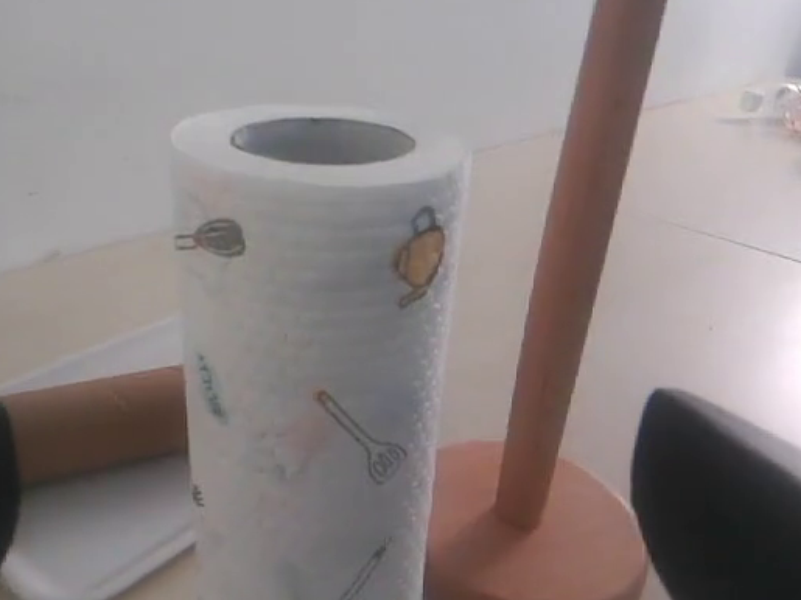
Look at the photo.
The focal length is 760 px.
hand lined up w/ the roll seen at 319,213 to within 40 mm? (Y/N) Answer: Y
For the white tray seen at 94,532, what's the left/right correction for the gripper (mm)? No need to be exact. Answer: left by 121 mm
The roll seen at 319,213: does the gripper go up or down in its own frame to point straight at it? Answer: up
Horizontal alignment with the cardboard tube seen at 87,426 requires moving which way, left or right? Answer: left
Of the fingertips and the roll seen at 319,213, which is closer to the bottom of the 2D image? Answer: the fingertips
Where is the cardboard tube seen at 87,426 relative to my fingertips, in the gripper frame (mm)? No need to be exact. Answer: left by 131 mm, down by 147 mm, forward by 257 mm
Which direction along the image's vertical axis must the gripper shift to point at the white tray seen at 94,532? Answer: down
